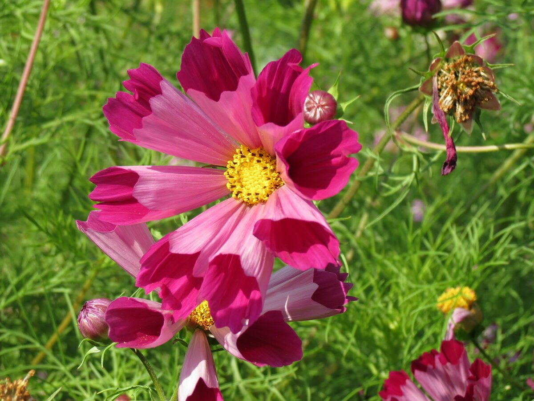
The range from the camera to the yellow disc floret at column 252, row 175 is 22.8 cm.
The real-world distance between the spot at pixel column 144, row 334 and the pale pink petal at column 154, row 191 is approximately 3.4 cm.
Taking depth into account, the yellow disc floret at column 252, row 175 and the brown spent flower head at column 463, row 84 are 6.3 cm apart.
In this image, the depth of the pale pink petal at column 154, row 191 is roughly 22.3 cm.
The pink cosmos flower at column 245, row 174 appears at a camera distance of 22.9 cm.
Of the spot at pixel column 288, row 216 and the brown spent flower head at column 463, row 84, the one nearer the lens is the spot at pixel column 288, row 216.
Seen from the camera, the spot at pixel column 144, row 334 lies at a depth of 22.1 cm.
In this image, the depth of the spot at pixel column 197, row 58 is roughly 22.2 cm.
